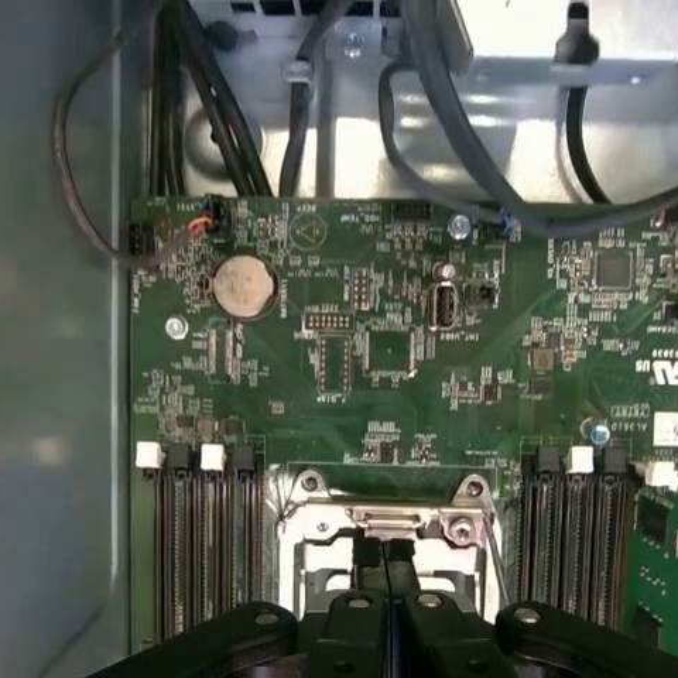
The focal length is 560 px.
Measure how far the green board at (399, 356) and the chip at (612, 262) are from each other. Report lengths in cm. No need to be exact. Number only.
8
